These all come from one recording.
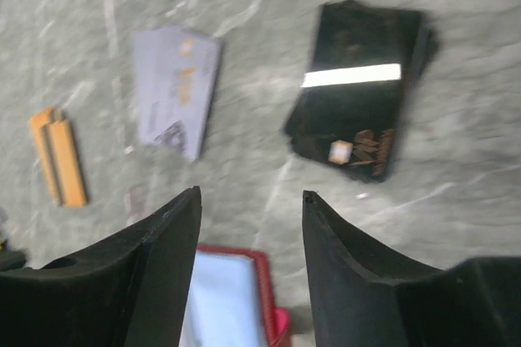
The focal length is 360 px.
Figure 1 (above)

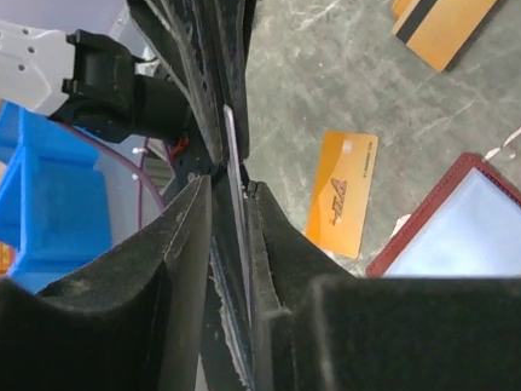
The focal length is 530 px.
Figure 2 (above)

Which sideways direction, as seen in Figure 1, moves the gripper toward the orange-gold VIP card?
left

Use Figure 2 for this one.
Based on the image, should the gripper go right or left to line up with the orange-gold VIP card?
right

